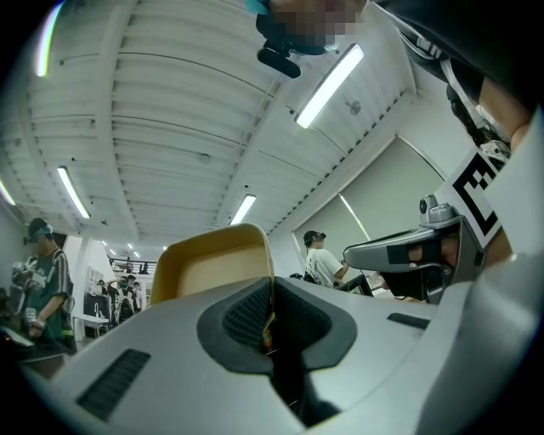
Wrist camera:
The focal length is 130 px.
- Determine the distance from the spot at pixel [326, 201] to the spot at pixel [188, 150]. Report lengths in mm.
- About 2936 mm.
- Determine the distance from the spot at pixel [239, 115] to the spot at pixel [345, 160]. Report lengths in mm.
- About 2289 mm.
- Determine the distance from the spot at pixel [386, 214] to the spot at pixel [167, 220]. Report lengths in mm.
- About 4669 mm.
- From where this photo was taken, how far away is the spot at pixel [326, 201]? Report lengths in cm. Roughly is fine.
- About 293 cm.
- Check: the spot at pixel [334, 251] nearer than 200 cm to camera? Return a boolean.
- False
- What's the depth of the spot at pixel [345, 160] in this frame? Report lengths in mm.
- About 2444 mm.
